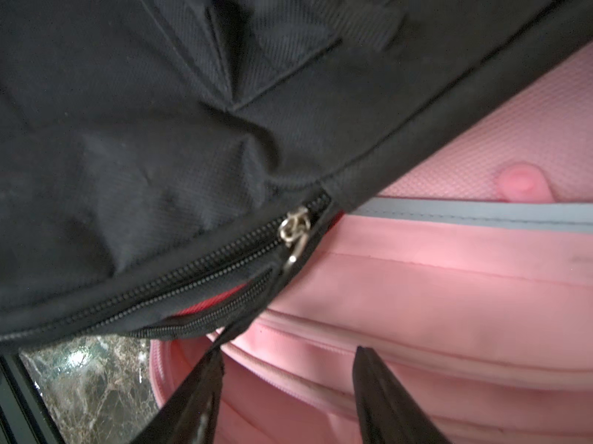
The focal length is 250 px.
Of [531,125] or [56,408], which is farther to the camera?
[56,408]

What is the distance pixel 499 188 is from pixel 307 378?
11.4cm

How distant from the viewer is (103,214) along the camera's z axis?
0.269ft

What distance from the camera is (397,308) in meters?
0.11

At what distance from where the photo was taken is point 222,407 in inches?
4.75

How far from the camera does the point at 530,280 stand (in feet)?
0.31

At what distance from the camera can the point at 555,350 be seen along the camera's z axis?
8.8 cm

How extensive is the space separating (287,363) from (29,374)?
0.30 meters

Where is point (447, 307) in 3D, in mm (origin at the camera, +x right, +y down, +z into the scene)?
(60, 32, 102)

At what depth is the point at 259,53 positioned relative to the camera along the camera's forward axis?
80mm

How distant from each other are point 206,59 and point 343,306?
0.11m

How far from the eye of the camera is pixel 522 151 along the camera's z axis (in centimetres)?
10.4

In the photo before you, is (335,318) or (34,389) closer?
(335,318)

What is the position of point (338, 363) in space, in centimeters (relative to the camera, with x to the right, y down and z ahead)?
(1.9, 6.0, 11.5)

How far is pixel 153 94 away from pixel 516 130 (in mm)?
143

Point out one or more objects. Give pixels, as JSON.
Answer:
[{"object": "silver zipper slider", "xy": [294, 226]}]

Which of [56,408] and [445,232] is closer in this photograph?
[445,232]

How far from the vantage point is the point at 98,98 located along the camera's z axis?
0.294ft
